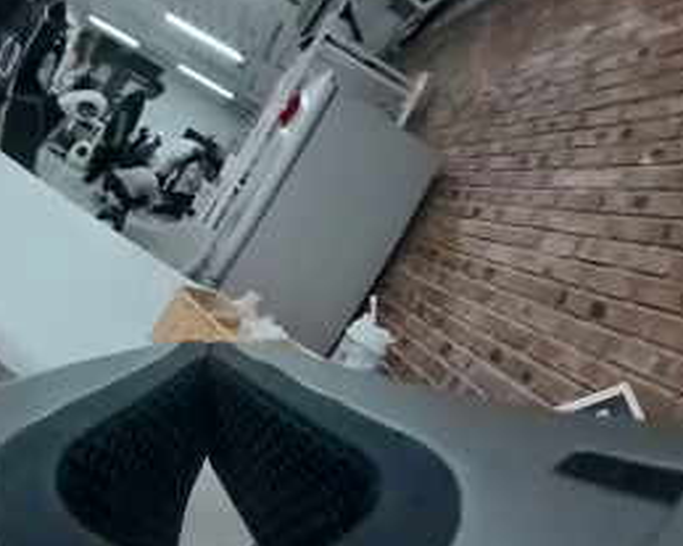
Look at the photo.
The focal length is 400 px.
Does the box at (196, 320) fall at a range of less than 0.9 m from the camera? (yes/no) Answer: yes
